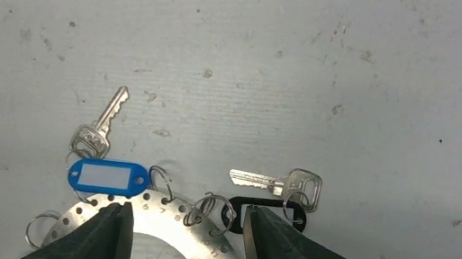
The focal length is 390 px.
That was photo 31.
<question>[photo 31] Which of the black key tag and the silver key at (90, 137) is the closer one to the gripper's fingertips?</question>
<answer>The black key tag.</answer>
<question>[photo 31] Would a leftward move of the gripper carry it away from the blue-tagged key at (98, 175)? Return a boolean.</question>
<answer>False</answer>
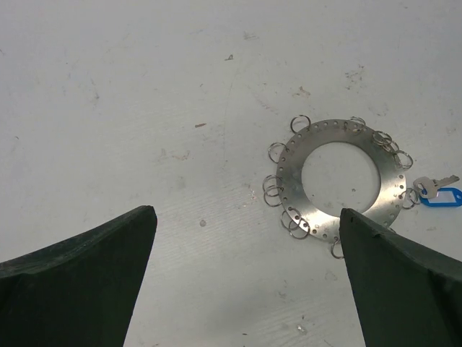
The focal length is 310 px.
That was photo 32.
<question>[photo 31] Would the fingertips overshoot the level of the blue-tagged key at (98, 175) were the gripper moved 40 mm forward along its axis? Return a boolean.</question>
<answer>False</answer>
